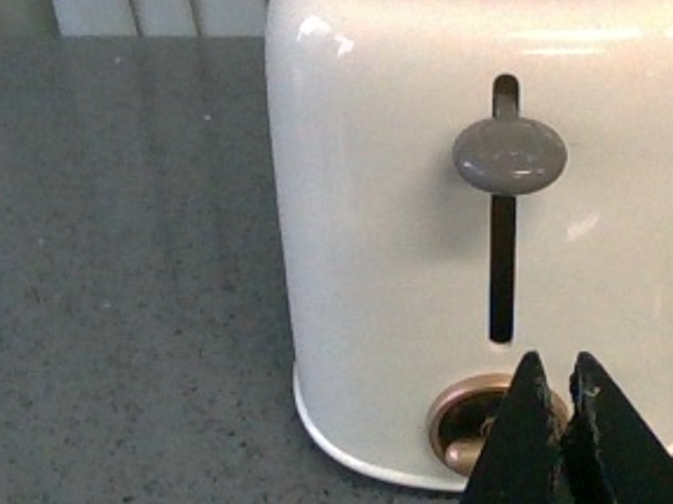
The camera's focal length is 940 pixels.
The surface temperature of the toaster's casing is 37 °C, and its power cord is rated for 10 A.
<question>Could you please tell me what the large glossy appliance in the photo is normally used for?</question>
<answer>Toasting bread</answer>
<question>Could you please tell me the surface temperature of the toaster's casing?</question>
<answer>The surface temperature of the toaster's casing is 37 °C.</answer>
<question>What is the depth value of the cream toaster near (502, 158)?</question>
<answer>192 millimetres</answer>
<question>How far from the camera would you say the spot at pixel (653, 73) is?</question>
<answer>210 millimetres</answer>
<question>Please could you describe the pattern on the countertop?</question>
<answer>The countertop is grey with small dark and light speckles scattered across it.</answer>
<question>So how far away from us is the spot at pixel (99, 446) in this picture?</question>
<answer>336 millimetres</answer>
<question>Depth of the spot at pixel (643, 76) from the viewer?</question>
<answer>209 millimetres</answer>
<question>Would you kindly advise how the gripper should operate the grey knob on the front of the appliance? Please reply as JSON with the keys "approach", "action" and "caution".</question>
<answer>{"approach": "Line the gripper up with the knob from the front", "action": "Press the knob straight down along its slot", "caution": "Push gently and avoid scratching the glossy casing"}</answer>
